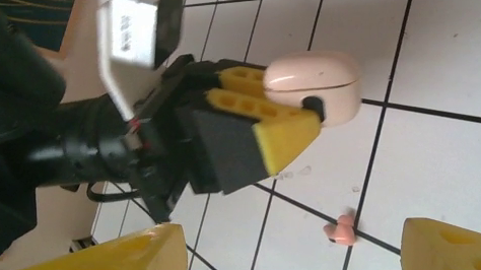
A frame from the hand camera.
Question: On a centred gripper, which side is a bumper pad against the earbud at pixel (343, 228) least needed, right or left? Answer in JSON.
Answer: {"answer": "left"}

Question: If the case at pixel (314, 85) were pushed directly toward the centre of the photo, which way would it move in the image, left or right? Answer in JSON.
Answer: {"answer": "left"}

